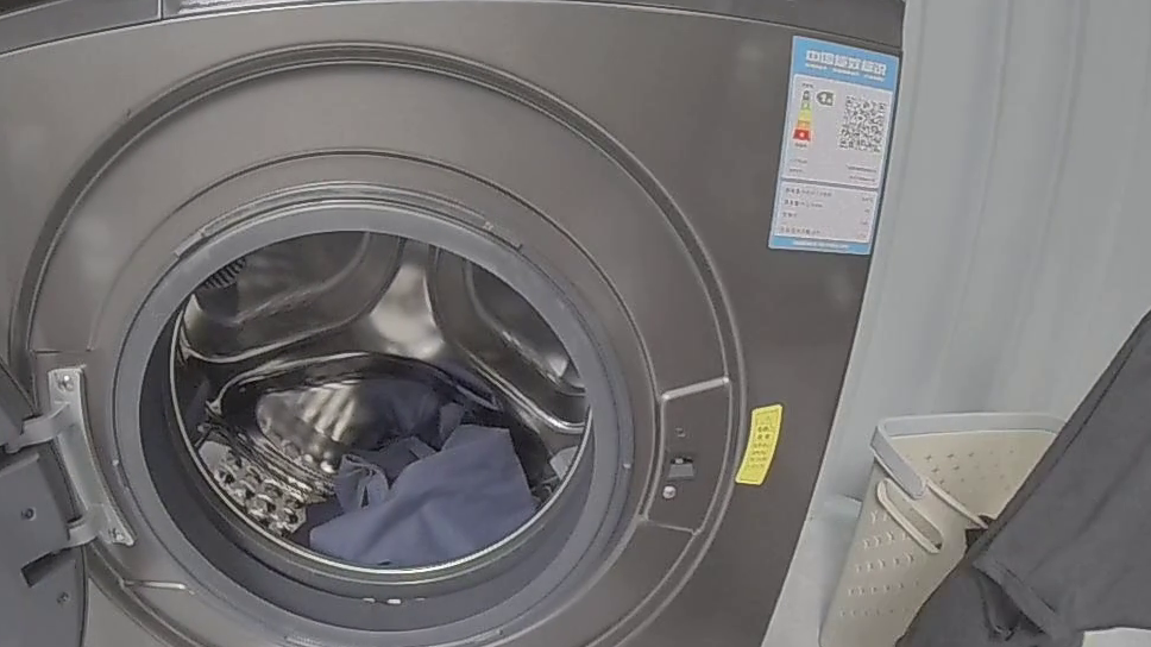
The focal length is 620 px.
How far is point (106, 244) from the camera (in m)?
0.301
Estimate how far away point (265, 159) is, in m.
0.288
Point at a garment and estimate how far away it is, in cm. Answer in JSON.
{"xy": [1012, 626], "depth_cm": 44.5}
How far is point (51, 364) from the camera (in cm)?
33.1
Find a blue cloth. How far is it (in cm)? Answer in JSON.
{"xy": [458, 498], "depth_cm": 56.0}
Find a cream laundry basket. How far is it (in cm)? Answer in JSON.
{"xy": [949, 466], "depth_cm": 70.0}
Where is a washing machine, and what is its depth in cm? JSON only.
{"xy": [387, 169], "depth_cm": 29.4}
